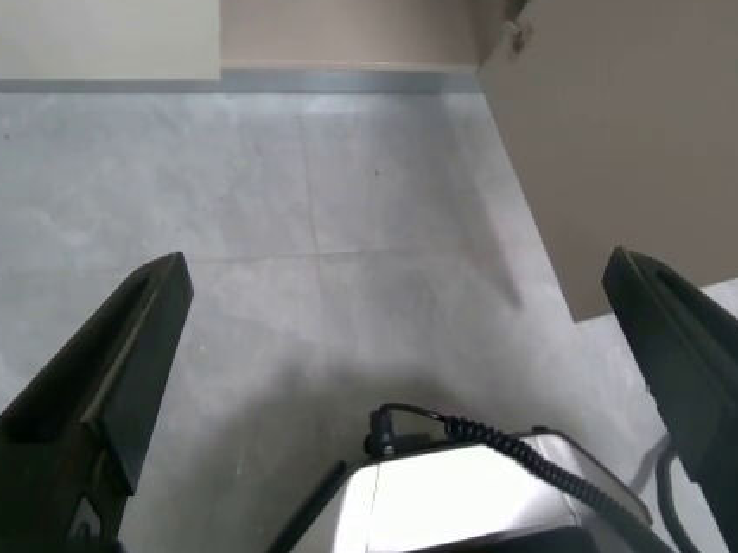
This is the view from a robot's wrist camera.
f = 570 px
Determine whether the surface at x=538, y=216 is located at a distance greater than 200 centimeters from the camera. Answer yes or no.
no

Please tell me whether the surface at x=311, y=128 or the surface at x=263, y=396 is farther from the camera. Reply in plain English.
I think the surface at x=311, y=128.

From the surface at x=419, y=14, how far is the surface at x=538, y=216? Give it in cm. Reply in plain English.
Around 36 centimeters, point to point.

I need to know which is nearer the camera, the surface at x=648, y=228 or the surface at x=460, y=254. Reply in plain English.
Should be the surface at x=648, y=228.

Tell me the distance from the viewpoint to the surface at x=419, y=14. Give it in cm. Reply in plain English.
Around 87 centimeters.

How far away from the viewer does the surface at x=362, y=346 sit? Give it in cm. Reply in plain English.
Approximately 86 centimeters.

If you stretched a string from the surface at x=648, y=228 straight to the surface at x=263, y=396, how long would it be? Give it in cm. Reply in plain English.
The distance is about 55 centimeters.

